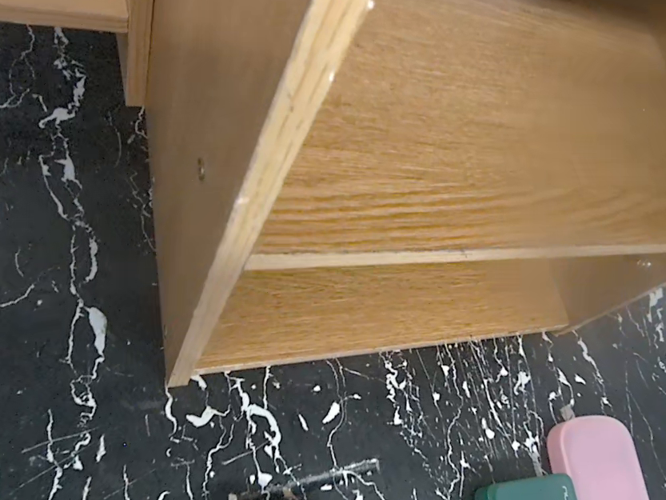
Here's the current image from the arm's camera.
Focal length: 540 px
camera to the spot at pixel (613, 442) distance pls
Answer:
Roughly 39.9 centimetres.
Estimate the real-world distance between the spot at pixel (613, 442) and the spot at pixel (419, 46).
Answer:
Roughly 32.4 centimetres.
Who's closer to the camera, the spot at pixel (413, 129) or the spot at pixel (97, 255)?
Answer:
The spot at pixel (413, 129).
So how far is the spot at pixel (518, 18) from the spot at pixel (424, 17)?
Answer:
Roughly 6.9 centimetres.
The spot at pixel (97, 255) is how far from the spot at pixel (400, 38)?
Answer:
Roughly 22.0 centimetres.
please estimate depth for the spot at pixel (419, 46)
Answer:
Roughly 26.2 centimetres.
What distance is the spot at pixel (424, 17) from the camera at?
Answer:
Roughly 27.3 centimetres.
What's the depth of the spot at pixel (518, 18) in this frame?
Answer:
Roughly 30.4 centimetres.
